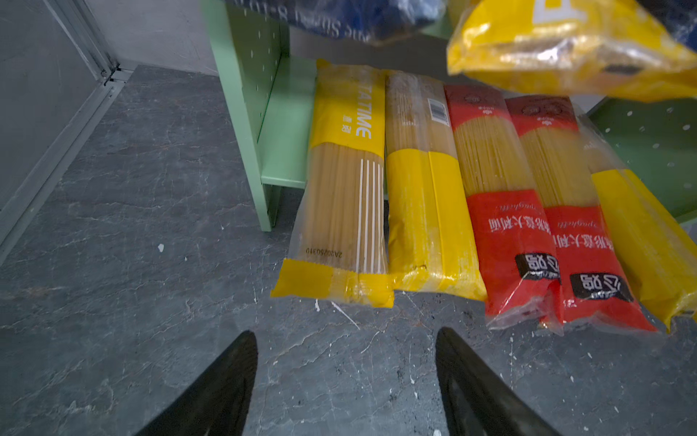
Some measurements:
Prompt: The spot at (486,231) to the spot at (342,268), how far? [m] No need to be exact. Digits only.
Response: 0.14

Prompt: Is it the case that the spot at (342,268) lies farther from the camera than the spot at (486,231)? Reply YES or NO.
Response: NO

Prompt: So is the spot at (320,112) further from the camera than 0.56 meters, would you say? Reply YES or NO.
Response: NO

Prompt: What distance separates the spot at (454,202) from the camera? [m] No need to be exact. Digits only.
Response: 0.22

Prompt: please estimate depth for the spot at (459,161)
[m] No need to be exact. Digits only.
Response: 0.26

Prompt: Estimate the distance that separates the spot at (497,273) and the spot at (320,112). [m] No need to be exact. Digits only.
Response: 0.21

